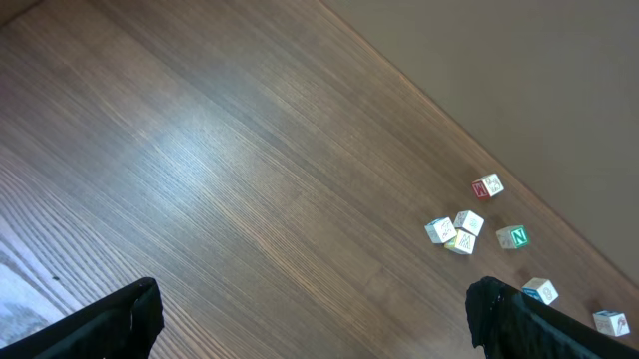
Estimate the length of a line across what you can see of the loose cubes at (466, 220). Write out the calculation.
True size ~ 4.2 cm
Endpoints: (456, 216), (482, 227)
Apparent size = sqrt((482 - 456)**2 + (227 - 216)**2) = 28 px
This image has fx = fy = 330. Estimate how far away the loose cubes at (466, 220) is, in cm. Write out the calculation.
Depth = focal length * true size / apparent size = 330 * 4.2 / 28 = 49.5 cm
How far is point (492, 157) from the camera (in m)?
0.578
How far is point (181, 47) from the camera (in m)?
0.502
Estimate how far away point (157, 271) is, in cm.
42.5
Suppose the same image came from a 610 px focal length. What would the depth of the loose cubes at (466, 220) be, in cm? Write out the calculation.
Depth = focal length * true size / apparent size = 610 * 4.2 / 28 = 91.5 cm
